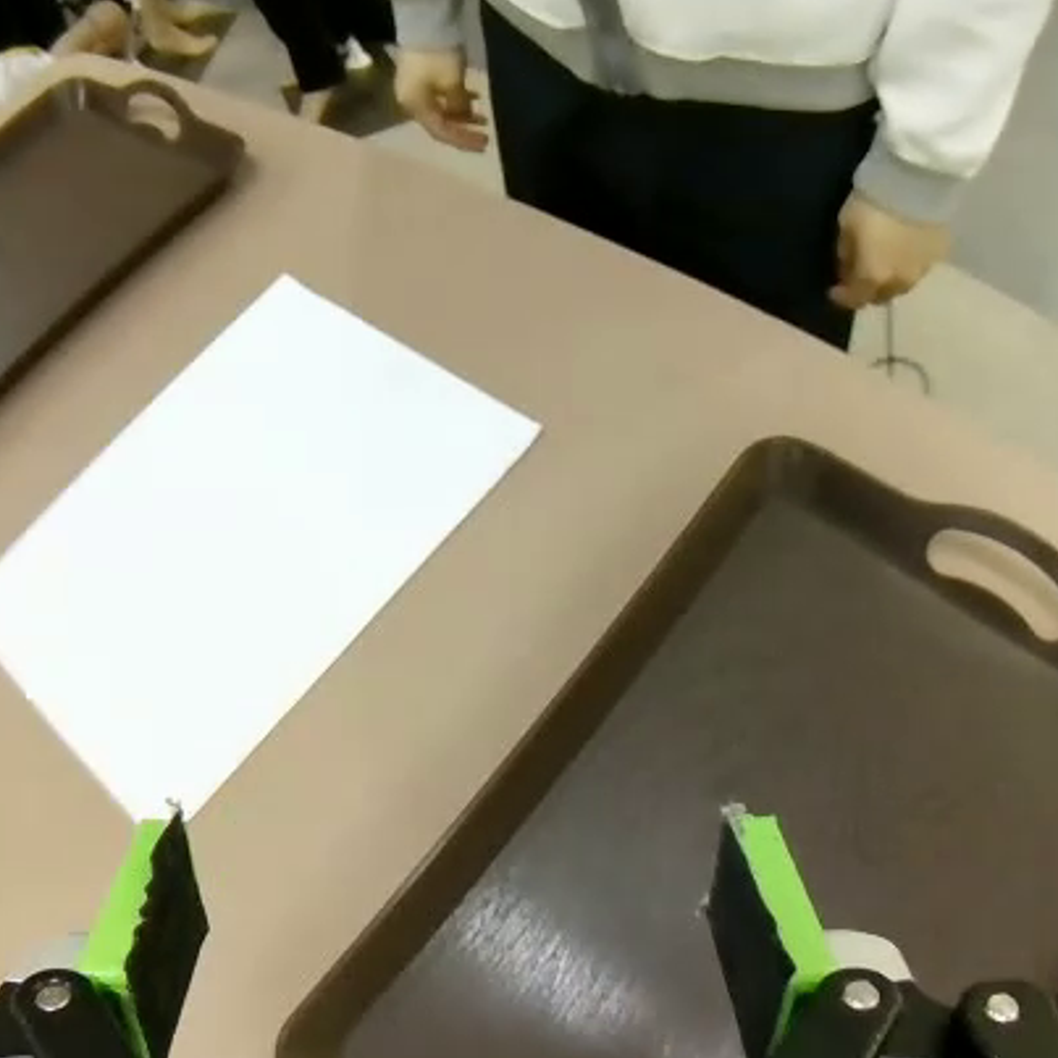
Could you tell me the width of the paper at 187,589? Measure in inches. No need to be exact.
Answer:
12 in
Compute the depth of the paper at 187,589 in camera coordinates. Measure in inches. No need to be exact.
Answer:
20 in
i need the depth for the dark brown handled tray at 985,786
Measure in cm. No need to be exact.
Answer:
38 cm
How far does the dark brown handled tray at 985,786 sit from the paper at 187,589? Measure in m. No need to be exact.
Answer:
0.42 m
